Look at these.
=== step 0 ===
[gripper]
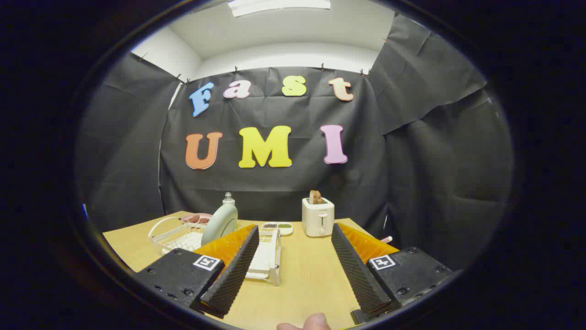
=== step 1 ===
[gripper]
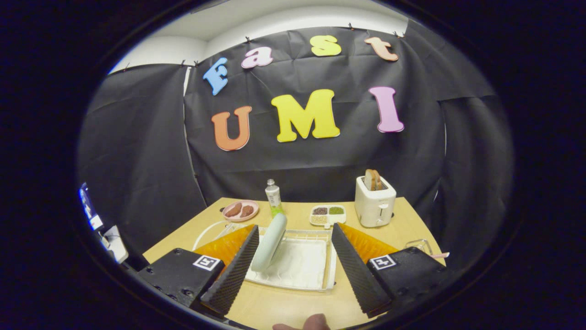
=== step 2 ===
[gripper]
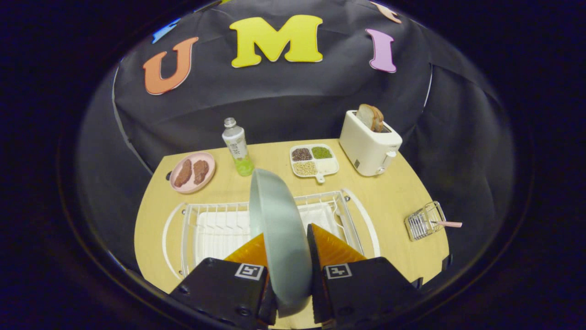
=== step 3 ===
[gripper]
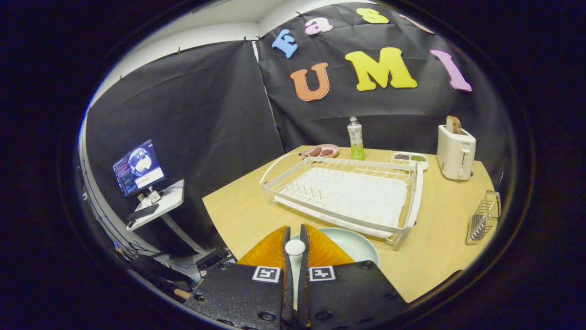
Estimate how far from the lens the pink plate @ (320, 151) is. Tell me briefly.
810 mm or so.

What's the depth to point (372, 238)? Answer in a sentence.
I'd estimate 246 mm.

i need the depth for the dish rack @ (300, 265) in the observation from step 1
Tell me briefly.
About 354 mm.

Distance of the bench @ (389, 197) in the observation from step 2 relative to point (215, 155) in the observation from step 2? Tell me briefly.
710 mm

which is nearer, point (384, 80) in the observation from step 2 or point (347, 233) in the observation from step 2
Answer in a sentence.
Point (347, 233) in the observation from step 2 sits closer.

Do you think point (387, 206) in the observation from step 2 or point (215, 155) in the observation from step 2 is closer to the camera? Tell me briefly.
Should be point (387, 206) in the observation from step 2.

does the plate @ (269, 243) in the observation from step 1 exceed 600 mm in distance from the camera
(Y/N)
N.

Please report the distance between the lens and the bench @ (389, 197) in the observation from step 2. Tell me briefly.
Roughly 438 mm from the viewpoint.

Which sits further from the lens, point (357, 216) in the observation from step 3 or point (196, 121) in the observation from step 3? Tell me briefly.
Point (196, 121) in the observation from step 3, by depth.

